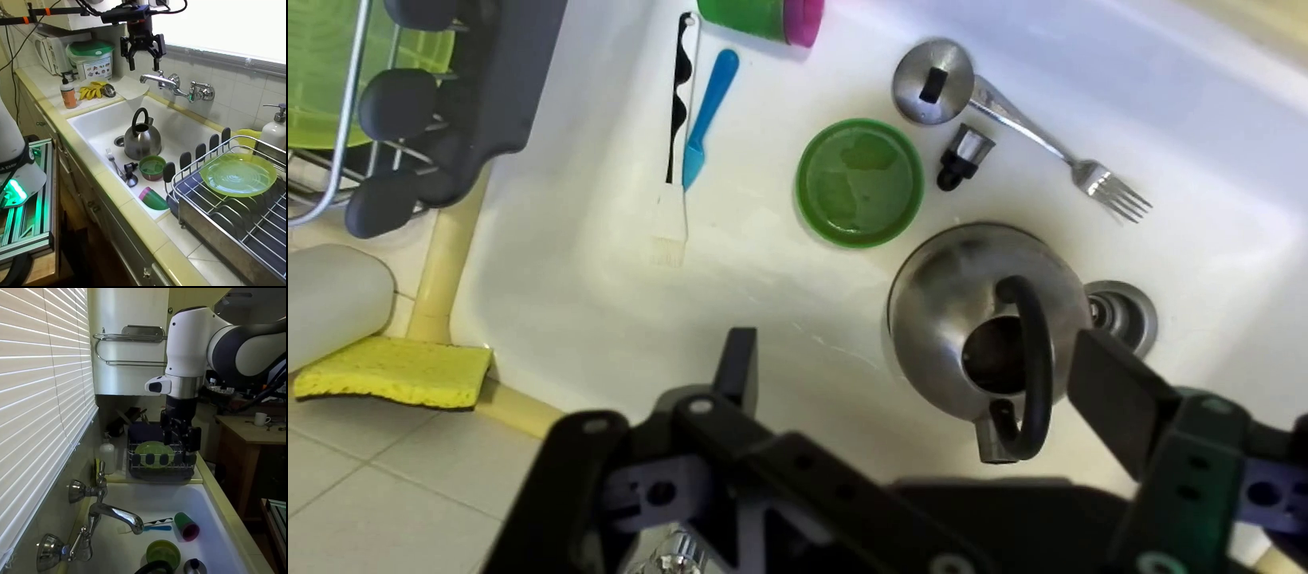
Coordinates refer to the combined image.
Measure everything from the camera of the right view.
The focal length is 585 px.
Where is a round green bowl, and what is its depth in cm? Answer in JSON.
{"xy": [860, 182], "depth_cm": 59.3}
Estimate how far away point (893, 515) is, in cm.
7.8
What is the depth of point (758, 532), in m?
0.098
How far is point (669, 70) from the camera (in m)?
0.585
